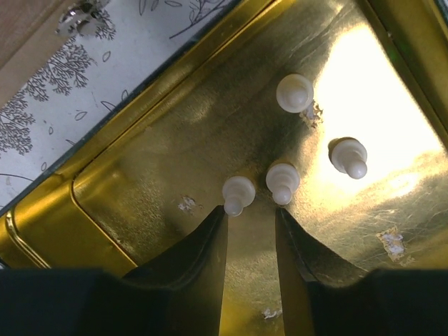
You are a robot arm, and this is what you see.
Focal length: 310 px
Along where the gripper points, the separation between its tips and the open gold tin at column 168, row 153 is 2.3 centimetres.
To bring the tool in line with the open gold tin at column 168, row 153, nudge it left.
